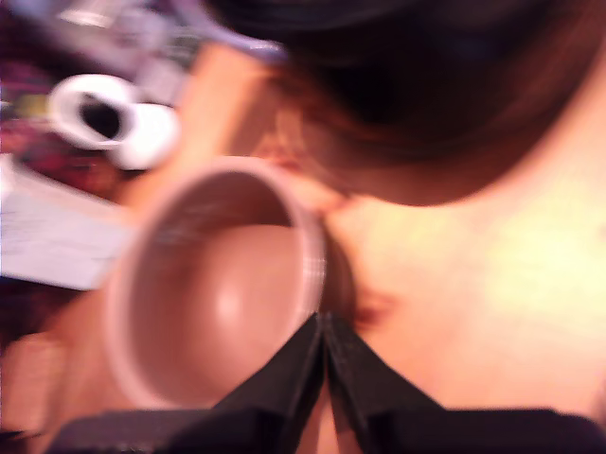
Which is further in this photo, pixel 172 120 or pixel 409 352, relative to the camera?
pixel 172 120

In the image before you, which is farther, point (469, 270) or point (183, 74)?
point (183, 74)

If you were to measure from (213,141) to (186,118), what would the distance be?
0.054 metres

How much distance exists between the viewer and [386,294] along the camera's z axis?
1.048 feet

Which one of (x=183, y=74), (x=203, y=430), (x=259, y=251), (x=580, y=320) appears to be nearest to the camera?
(x=203, y=430)

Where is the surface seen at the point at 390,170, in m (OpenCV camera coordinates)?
(0.068, -0.044, 0.347)

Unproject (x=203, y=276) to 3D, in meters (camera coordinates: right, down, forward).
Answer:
(-0.091, 0.045, 0.379)

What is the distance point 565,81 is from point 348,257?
0.201m

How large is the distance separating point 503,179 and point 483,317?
99mm

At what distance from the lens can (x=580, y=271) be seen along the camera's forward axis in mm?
271

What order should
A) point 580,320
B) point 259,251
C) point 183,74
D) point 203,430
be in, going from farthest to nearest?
point 183,74
point 259,251
point 580,320
point 203,430

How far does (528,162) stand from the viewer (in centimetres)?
30.3

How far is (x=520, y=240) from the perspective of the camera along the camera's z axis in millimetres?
291

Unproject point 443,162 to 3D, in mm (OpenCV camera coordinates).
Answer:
(106, -49, 330)

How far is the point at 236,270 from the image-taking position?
0.378m

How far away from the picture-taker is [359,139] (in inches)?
14.50

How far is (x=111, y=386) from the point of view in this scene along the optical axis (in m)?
0.414

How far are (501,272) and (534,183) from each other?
67 millimetres

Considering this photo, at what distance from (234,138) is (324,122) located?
0.323ft

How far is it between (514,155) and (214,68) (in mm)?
323

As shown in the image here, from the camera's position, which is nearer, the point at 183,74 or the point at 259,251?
the point at 259,251

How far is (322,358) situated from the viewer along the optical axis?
11.6 cm

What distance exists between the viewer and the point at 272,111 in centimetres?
42.0
